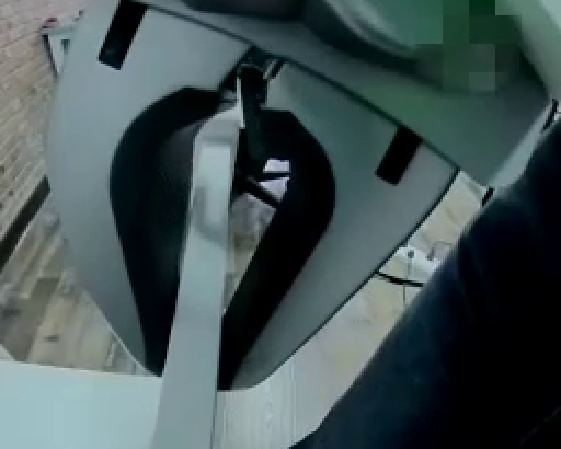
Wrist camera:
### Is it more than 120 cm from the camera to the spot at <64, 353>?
No

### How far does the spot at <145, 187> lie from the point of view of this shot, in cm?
11.2 cm

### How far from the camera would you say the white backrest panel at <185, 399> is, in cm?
6.8 cm

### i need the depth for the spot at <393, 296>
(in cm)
128.6 cm

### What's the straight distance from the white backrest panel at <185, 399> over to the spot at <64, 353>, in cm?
107.4 cm

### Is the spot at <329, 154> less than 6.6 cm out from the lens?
No

